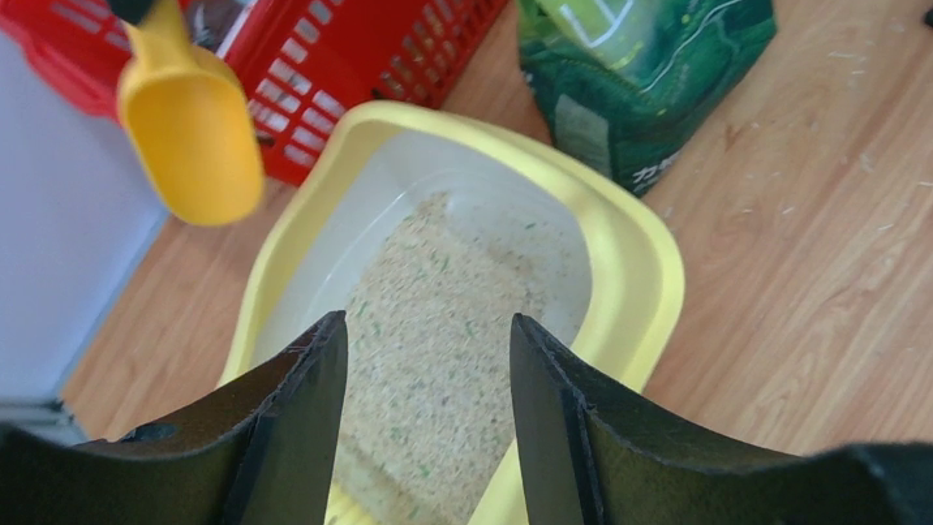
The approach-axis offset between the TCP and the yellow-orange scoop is 15 centimetres.
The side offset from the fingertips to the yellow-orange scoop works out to 12 centimetres to the left.
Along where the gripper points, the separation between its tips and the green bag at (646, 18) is 22 centimetres.
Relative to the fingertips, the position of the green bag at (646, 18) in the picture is higher.
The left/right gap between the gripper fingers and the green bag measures 12 centimetres to the right.
